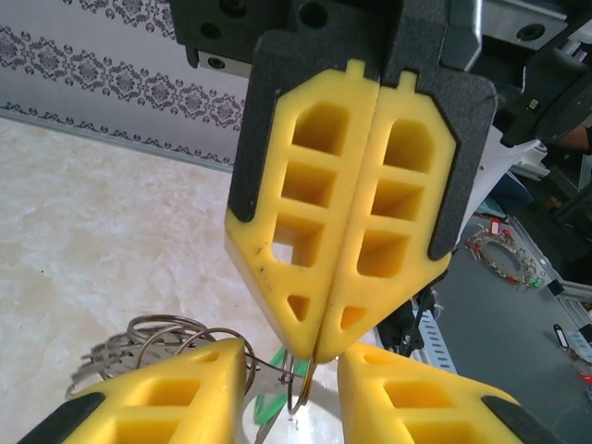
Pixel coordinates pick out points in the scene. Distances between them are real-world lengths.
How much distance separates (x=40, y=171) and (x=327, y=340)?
1.923 ft

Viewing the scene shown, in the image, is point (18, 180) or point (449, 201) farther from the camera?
point (18, 180)

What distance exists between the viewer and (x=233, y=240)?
7.6 centimetres

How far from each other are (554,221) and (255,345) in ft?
12.611

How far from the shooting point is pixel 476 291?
702 mm

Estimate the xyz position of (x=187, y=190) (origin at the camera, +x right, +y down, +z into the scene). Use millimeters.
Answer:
(-172, -59, 610)

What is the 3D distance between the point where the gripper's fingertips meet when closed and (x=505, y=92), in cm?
9.8

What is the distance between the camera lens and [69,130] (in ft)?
2.101

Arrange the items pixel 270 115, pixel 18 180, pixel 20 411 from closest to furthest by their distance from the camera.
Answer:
pixel 270 115
pixel 20 411
pixel 18 180

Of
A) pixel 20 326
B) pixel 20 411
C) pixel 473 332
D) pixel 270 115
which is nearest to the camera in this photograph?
pixel 270 115

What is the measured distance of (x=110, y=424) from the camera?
5.7cm

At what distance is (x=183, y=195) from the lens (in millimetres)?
596

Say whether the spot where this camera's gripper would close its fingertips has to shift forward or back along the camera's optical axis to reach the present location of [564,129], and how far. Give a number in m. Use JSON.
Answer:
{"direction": "forward", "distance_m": 0.210}

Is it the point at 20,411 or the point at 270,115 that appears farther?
the point at 20,411

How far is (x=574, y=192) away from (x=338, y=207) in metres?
4.208

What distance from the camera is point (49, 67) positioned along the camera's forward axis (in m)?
0.609

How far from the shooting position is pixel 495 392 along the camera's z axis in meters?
0.066

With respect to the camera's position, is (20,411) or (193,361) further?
(20,411)

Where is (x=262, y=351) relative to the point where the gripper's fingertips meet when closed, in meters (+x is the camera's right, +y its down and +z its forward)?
(-0.035, 0.123, 0.359)

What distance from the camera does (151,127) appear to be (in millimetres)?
700

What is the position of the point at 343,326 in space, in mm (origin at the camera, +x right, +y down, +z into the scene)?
(12, 23, 83)

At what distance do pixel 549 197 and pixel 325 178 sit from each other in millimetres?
4377

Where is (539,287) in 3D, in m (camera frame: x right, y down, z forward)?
(0.554, 0.138, 0.798)

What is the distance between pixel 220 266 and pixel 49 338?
0.218m

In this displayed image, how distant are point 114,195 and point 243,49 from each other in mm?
504

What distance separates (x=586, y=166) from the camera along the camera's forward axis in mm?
3333

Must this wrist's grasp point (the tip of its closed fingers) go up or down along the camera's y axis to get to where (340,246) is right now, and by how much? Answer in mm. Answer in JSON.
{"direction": "up", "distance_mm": 30}
